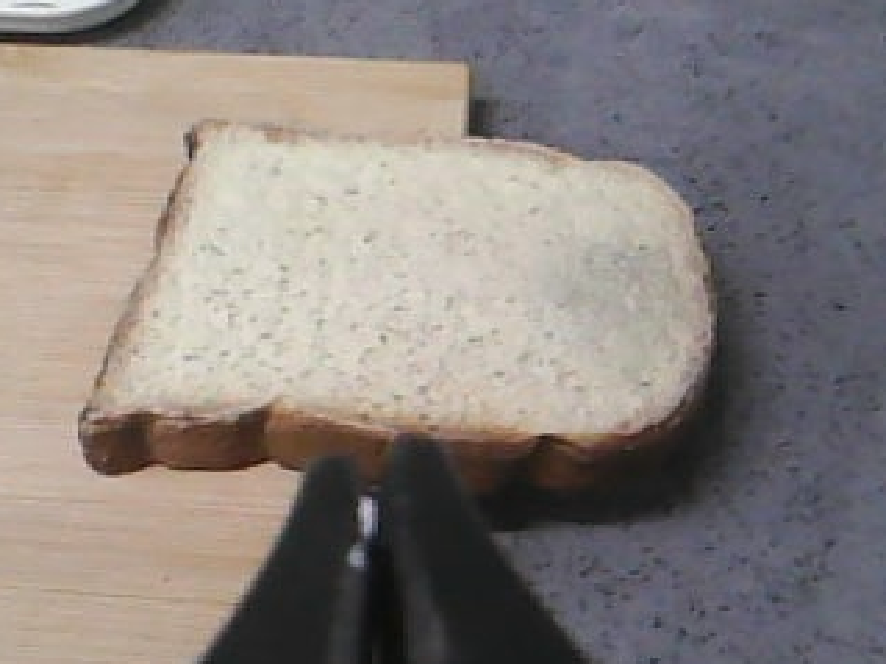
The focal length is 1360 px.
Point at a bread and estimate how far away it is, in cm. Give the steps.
Position in the image: (487, 295)
Endpoints: (135, 295), (712, 325)
Size in the image = √((712 - 135)² + (325 - 295)²) = 578 px
Real size ≈ 13.4 cm
Distance from the camera = focal length × real size / size in the image = 1360 × 13.4 / 578 = 31.5 cm
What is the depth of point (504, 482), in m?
0.294
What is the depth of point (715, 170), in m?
0.404
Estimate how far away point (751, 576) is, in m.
0.297
